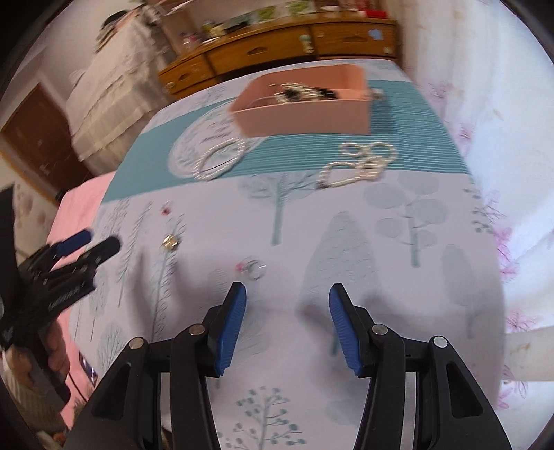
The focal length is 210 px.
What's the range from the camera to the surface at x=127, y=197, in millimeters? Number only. 310
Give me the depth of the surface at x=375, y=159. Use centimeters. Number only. 19.6
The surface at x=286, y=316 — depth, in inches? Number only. 6.3
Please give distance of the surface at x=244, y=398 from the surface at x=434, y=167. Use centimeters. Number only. 28.8
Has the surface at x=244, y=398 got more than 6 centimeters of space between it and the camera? yep
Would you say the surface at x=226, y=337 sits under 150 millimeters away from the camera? yep
